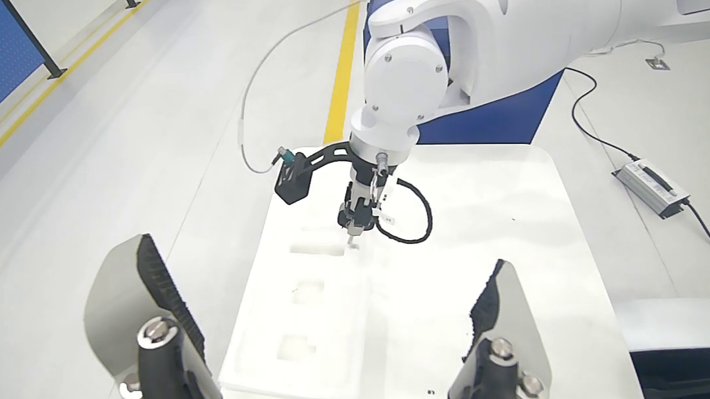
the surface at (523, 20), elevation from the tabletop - 37 cm.
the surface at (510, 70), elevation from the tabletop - 33 cm.
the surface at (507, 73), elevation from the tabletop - 33 cm.
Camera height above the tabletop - 49 cm.
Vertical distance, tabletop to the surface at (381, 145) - 26 cm.
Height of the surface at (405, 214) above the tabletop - 0 cm.
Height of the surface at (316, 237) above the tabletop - 4 cm.
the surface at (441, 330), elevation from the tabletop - 0 cm.
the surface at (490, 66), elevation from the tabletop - 33 cm.
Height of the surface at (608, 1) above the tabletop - 38 cm.
